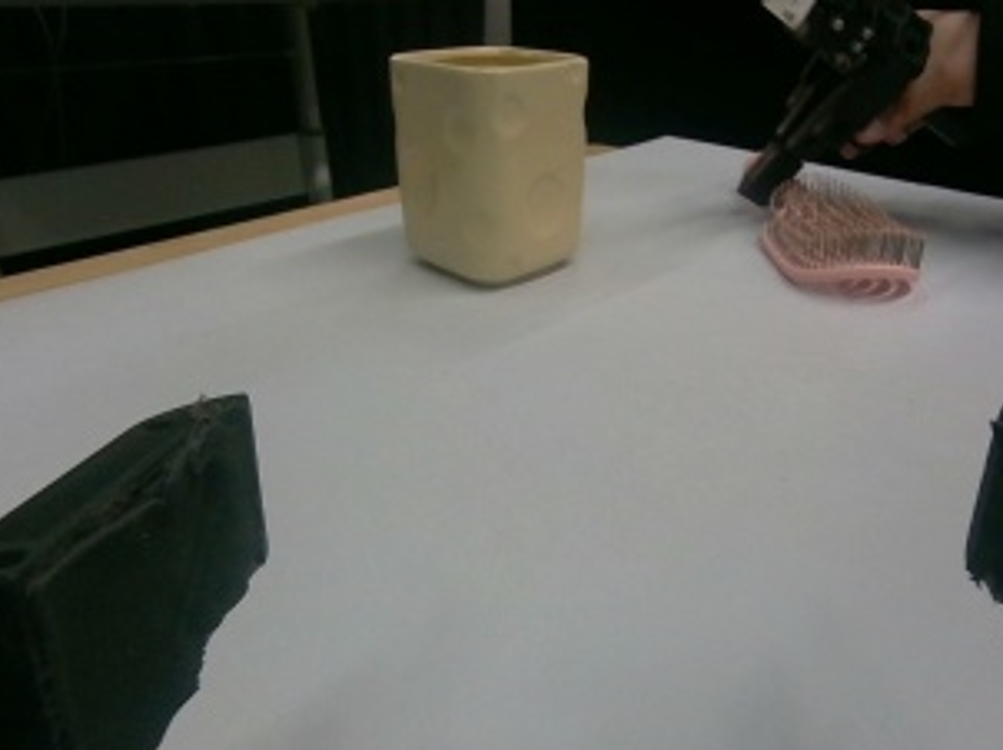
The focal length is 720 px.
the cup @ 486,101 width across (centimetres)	9.7
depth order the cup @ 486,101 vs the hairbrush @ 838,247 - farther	hairbrush
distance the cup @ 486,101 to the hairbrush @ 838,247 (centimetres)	20.7
